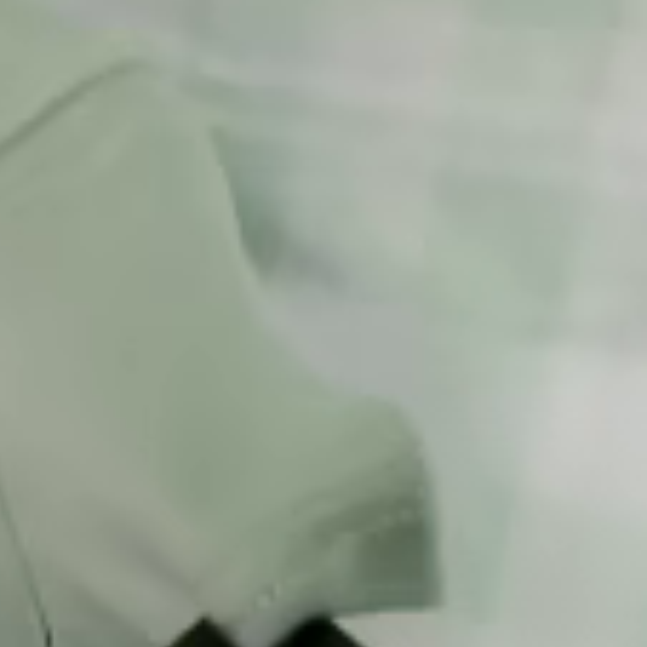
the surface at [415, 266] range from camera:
15 inches
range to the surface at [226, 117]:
15 inches
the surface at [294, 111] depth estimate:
15 inches
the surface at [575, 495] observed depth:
15 inches
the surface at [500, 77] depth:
14 inches
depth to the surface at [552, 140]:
14 inches
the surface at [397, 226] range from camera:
15 inches
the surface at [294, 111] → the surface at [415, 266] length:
2 inches
